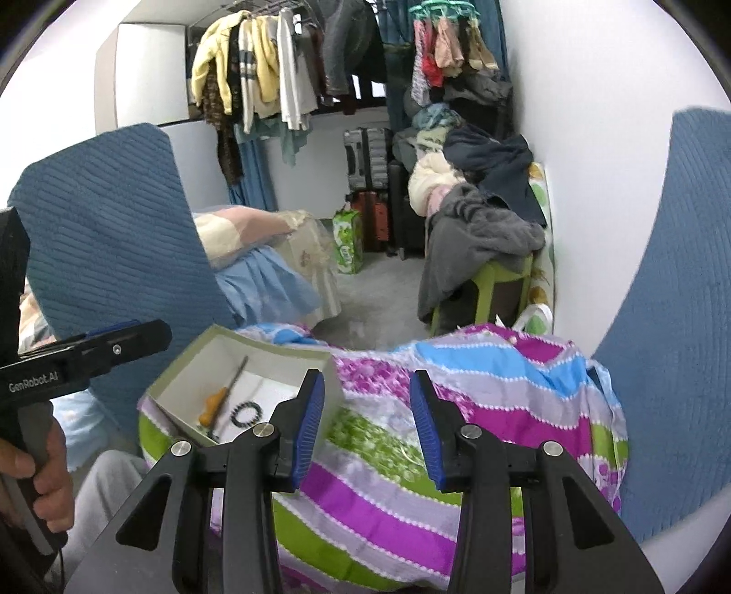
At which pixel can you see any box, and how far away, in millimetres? (174, 389), 359 mm
